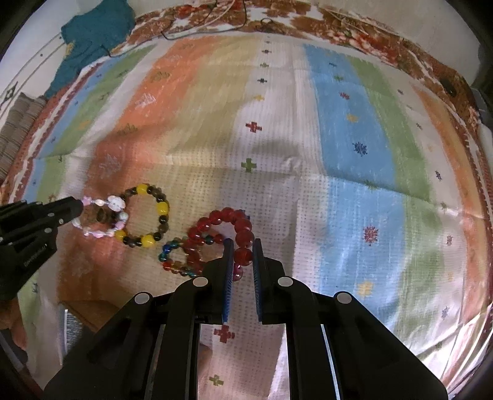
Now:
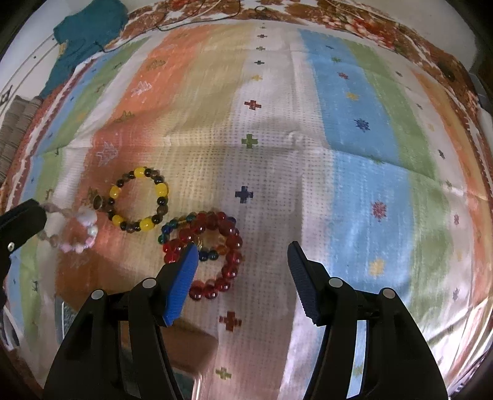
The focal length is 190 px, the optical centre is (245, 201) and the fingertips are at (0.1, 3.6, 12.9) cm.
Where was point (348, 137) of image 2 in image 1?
[345, 161]
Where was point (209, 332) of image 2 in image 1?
[204, 342]
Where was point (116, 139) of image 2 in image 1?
[119, 153]
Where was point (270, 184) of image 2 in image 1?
[267, 209]
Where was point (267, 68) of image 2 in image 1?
[270, 87]
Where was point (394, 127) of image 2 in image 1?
[393, 149]
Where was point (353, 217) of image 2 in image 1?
[344, 241]
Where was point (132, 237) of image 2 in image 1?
[133, 251]
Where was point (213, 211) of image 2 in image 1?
[211, 233]
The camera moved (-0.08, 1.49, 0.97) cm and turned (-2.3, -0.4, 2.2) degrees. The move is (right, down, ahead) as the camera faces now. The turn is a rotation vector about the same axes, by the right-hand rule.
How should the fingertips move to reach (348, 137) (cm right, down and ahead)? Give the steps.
Match in image 1: (345, 161)
Lens distortion: too large to triangulate
Estimated depth: about 19.0 cm
Right of the camera: about 11.9 cm
Down from the camera: about -7.5 cm
Offset = (right, down, depth) - fingertips = (11.9, -7.5, 19.0) - (0.1, 3.6, 12.9) = (11.8, -11.1, 6.1) cm
Is that point where the fingertips would close? no
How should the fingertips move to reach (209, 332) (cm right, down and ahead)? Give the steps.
Match in image 1: (204, 342)
Lens distortion: too large to triangulate
Estimated depth: about 13.8 cm
Right of the camera: about -3.3 cm
Down from the camera: about 11.8 cm
Offset = (right, down, depth) - fingertips = (-3.3, 11.8, 13.8) - (0.1, 3.6, 12.9) = (-3.4, 8.2, 0.9) cm
Is that point where the fingertips would close? no
